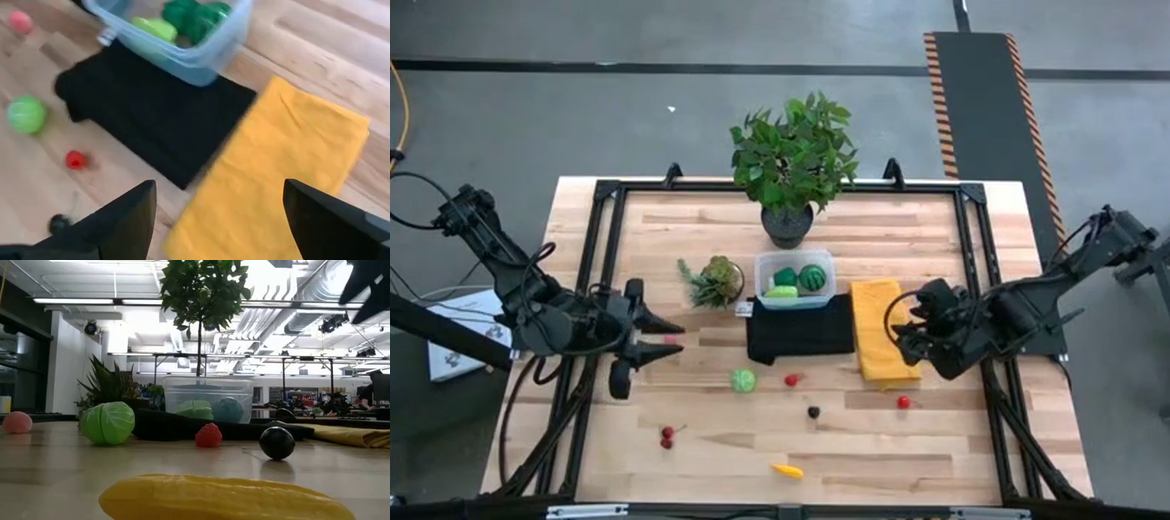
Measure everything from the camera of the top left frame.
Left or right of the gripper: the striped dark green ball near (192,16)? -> Left, I think.
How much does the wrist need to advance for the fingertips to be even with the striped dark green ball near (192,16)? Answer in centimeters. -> Roughly 23.9 centimeters.
